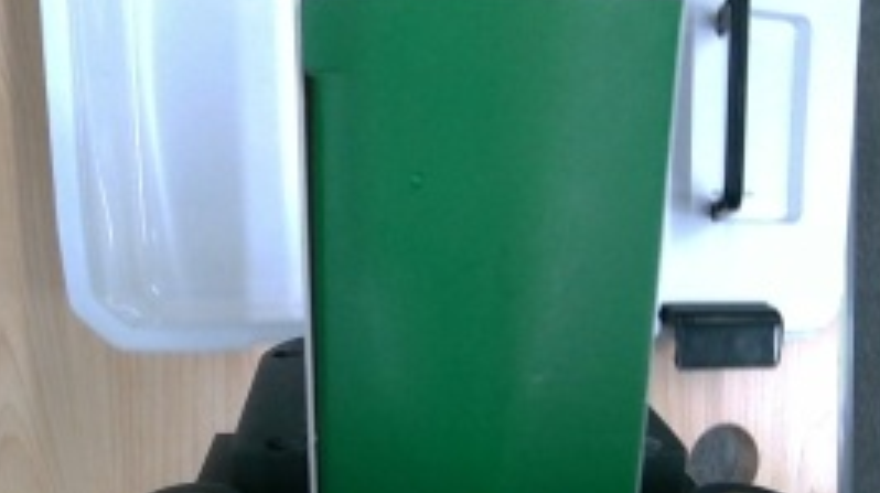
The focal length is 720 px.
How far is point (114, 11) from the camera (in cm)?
32.2
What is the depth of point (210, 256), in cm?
34.3
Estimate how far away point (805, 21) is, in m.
0.379
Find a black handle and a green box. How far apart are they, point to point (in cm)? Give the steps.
Black handle: at (732, 18), depth ≈ 33.2 cm
Green box: at (491, 94), depth ≈ 5.9 cm
Offset in the image plane ≈ 20.9 cm
Depth offset = 33.2 − 5.9 = 27.3 cm
Total distance = √(offset in the image plane² + depth offset²) = √(20.9² + 27.3²) = 34.4 cm
